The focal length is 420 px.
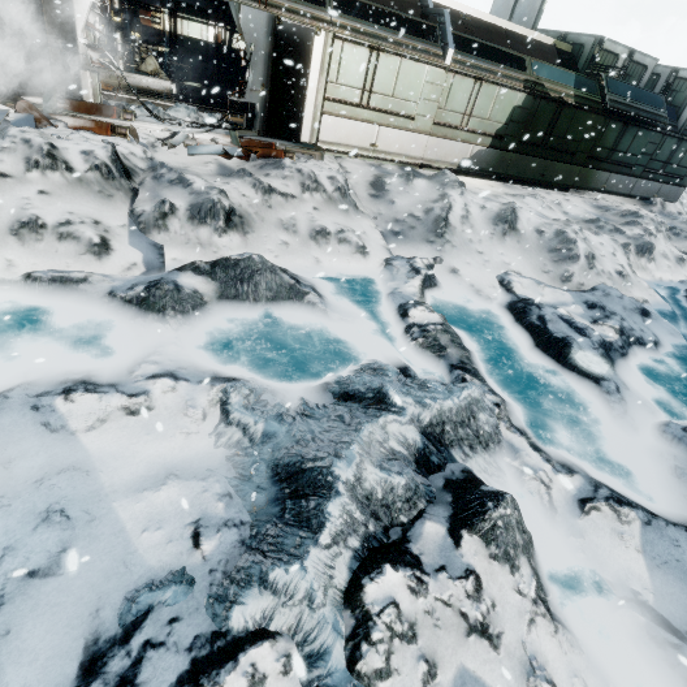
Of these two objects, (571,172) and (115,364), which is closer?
(115,364)

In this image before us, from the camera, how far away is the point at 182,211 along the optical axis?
7743mm

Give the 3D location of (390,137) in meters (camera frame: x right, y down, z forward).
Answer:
(1.48, -6.36, 12.88)

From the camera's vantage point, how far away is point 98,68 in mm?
9374

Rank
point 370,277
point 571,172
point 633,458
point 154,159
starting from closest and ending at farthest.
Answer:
point 633,458 → point 370,277 → point 154,159 → point 571,172

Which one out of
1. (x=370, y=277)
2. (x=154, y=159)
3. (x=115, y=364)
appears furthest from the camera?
(x=154, y=159)

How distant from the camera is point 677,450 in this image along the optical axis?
19.9 feet

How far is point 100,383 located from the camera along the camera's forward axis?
4.81 m

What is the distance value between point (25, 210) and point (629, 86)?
18862 mm

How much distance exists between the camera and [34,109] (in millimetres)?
8906

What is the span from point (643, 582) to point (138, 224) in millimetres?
8752

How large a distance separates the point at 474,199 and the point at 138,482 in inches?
430

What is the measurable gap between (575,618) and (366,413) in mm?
2877

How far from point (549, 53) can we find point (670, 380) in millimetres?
13802

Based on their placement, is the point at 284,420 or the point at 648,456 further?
the point at 648,456

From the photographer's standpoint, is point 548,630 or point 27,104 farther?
point 27,104

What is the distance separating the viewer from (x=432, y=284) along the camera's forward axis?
28.7 feet

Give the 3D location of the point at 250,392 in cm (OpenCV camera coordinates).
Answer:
(-112, 60, 510)

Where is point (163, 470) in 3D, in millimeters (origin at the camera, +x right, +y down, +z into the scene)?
(-1757, 1244, 4127)

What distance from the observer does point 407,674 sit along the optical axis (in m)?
2.90

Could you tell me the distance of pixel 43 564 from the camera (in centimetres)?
322

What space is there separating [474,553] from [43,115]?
36.9 ft

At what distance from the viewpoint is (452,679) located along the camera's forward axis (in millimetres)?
3000
